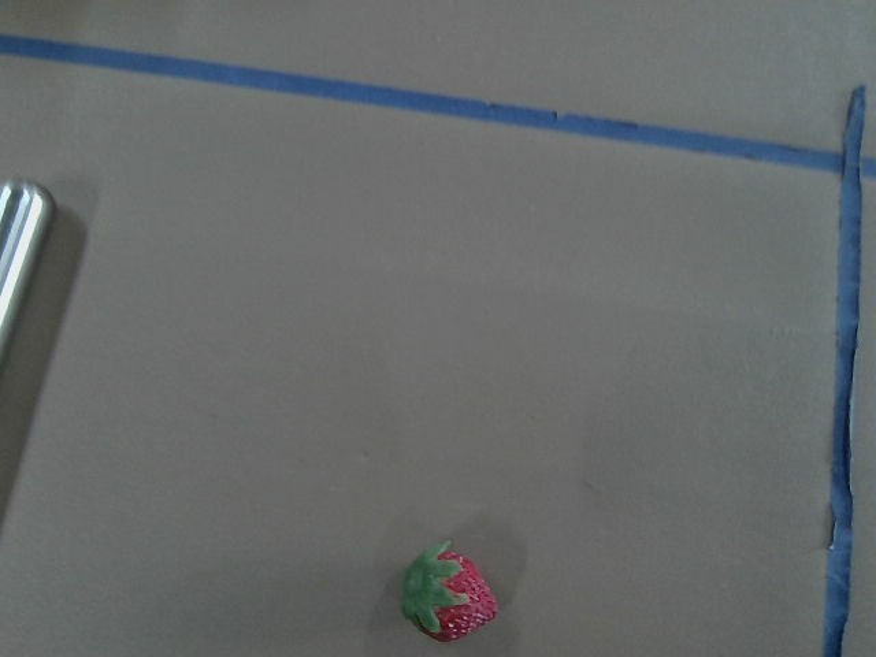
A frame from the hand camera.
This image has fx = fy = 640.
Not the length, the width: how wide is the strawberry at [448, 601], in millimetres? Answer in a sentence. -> For the strawberry at [448, 601], the width is 30 millimetres.
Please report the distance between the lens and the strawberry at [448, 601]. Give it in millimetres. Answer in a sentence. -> The distance between the lens and the strawberry at [448, 601] is 221 millimetres.
